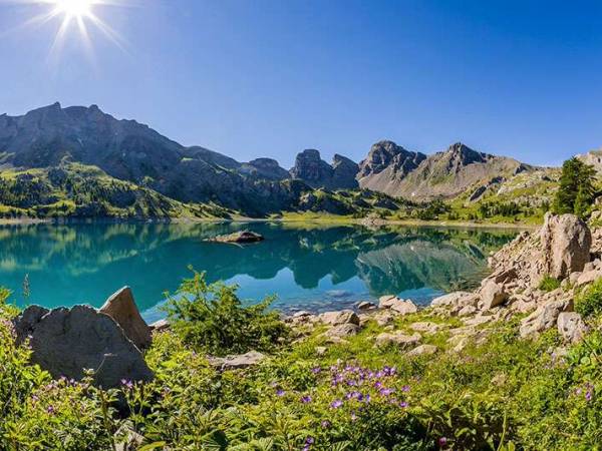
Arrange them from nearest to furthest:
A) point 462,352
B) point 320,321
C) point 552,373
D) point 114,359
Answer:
point 552,373 → point 114,359 → point 462,352 → point 320,321

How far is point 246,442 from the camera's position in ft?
19.2

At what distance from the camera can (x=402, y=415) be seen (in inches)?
258

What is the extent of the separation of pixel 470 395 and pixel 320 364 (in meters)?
9.08

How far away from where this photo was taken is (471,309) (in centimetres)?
2364

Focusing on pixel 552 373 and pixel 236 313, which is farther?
pixel 236 313

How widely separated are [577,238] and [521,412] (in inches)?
822

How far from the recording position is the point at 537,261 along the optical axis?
26.7 metres

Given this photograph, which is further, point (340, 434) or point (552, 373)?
point (552, 373)

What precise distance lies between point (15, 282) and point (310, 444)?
60233 millimetres

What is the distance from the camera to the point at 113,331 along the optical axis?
12.1 meters

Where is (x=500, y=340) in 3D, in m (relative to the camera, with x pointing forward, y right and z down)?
(15.80, 7.56, 4.36)

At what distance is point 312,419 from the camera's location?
592cm

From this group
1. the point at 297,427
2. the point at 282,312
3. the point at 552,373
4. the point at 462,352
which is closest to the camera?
the point at 297,427

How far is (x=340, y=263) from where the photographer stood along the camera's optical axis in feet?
248

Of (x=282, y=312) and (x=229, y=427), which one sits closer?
(x=229, y=427)

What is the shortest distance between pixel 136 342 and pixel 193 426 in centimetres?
1429

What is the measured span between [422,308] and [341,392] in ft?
88.7

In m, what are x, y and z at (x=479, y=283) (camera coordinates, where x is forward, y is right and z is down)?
(47.84, 20.48, 6.63)

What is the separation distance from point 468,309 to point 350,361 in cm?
981

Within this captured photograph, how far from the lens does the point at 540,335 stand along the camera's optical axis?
14.6 metres

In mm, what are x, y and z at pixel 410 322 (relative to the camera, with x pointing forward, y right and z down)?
(24609, 6498, 5726)

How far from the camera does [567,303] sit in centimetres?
1512
